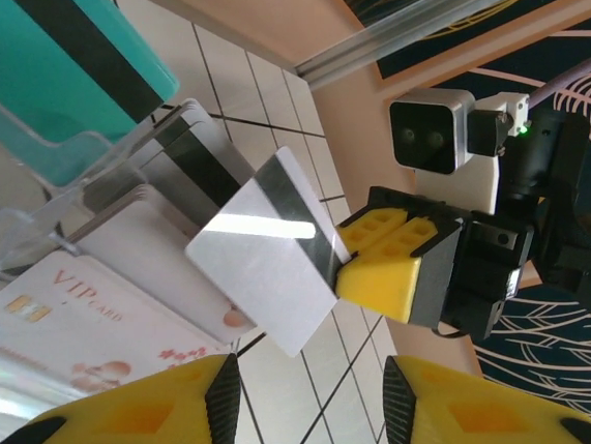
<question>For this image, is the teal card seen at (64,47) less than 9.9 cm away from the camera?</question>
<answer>no</answer>
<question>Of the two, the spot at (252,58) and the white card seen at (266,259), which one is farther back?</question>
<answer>the spot at (252,58)</answer>
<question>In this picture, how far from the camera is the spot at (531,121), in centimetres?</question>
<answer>26.5 cm</answer>
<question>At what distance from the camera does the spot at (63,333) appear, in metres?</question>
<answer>0.152 m</answer>
